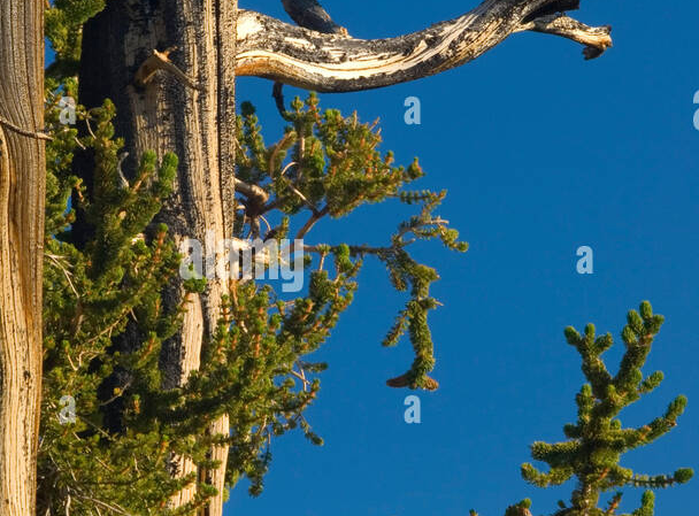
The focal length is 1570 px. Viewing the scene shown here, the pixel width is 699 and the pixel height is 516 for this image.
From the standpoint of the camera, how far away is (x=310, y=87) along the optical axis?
1209cm

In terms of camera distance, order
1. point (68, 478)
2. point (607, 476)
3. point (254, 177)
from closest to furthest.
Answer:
point (68, 478) → point (607, 476) → point (254, 177)

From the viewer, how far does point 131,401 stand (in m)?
9.58

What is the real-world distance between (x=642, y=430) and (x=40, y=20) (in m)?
4.76

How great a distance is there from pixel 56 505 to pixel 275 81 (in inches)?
173

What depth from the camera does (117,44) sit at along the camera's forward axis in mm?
10695

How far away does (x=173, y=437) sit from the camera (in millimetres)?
9571

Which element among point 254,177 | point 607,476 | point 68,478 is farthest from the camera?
point 254,177

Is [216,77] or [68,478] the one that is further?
[216,77]

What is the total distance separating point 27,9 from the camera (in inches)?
314

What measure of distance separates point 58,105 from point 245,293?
1.70 m

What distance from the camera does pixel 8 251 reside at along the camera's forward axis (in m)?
7.69

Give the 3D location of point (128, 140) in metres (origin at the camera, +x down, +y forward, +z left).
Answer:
(-0.79, 10.52, 1.49)

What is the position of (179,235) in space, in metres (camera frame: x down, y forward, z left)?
(-0.15, 10.49, 1.14)

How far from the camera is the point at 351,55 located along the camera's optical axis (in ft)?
39.6

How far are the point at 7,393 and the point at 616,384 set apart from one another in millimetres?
4351

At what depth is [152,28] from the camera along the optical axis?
10.6m

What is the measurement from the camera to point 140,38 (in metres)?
10.6

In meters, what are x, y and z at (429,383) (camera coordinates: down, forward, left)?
(1.03, 12.99, -0.66)

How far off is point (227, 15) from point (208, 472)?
10.2 feet

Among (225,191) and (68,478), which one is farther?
(225,191)

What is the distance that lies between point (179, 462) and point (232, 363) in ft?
3.16

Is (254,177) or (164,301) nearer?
(164,301)
